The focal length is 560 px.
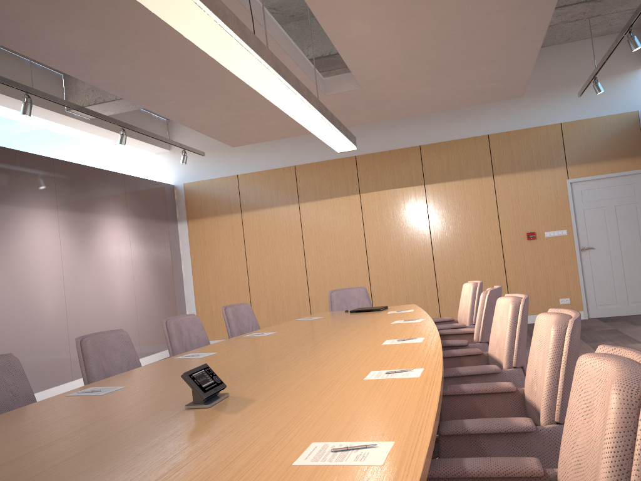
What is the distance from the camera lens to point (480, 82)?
6258 millimetres

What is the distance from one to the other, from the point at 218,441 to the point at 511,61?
518 centimetres

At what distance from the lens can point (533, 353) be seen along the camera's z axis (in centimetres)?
236

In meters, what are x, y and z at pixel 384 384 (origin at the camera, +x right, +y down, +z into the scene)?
(0.25, 0.56, 2.18)

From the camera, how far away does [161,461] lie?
1.53 m

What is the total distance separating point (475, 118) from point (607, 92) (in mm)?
1955

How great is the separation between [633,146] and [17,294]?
28.4ft

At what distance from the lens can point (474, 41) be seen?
498cm

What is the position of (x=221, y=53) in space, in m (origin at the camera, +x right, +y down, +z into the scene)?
(-0.52, -0.98, 2.90)

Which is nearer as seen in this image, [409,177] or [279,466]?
[279,466]

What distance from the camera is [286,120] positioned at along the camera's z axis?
693cm

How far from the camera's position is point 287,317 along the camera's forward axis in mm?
9671

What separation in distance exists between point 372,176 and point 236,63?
6414mm

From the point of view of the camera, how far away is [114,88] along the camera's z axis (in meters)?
5.18

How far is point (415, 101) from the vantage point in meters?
6.70

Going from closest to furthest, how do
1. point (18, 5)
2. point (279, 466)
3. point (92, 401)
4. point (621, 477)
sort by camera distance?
point (621, 477), point (279, 466), point (92, 401), point (18, 5)

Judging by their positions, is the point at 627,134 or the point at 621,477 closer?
the point at 621,477

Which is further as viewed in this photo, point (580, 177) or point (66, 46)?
point (580, 177)

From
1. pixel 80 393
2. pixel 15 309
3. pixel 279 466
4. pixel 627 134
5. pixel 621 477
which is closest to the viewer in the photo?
pixel 621 477

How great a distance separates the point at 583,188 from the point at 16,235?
792cm

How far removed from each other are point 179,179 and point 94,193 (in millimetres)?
2386

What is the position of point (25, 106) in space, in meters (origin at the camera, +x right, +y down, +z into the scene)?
(-2.76, -1.25, 5.18)

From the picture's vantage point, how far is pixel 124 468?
150 cm
